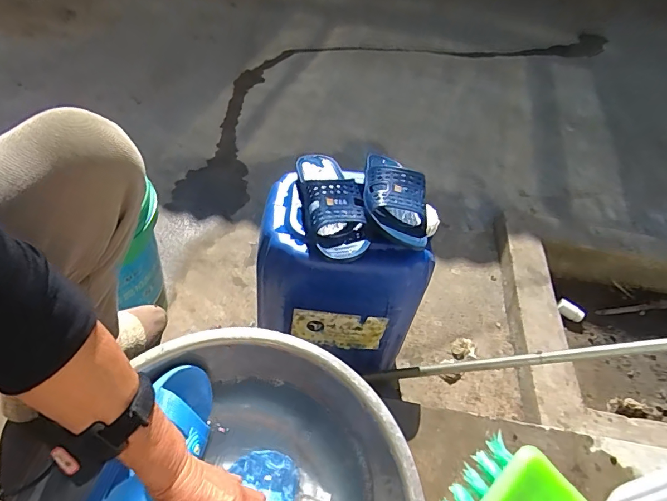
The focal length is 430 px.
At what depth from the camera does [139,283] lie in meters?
0.859

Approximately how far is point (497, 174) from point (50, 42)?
207.5 cm

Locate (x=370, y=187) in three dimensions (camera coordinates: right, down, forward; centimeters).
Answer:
(6.1, -10.6, 71.7)

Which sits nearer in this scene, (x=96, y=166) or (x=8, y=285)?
(x=8, y=285)

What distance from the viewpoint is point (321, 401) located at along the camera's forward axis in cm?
59.7

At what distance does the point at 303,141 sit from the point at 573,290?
1030mm

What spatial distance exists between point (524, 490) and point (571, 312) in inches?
49.91

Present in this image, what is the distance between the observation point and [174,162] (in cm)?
144.0

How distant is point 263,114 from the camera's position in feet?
5.598

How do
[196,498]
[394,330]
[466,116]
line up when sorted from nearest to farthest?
[196,498]
[394,330]
[466,116]

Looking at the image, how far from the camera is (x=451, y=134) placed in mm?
1791

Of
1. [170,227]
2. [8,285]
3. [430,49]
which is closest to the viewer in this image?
[8,285]

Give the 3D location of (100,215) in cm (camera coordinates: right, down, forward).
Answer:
(-21.8, -3.3, 39.1)

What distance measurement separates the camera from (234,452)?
0.564m

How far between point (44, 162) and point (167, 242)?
875mm

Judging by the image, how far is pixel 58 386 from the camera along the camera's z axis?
0.329 metres

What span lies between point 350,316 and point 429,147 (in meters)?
1.261

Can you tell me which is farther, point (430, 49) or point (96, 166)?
point (430, 49)

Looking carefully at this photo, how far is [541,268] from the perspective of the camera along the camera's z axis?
116.1 centimetres

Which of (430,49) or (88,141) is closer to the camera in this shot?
(88,141)

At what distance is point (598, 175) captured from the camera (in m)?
1.573

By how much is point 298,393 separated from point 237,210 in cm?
81.8

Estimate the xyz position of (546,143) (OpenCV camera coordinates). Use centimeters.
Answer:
(83.6, -42.4, 172.7)
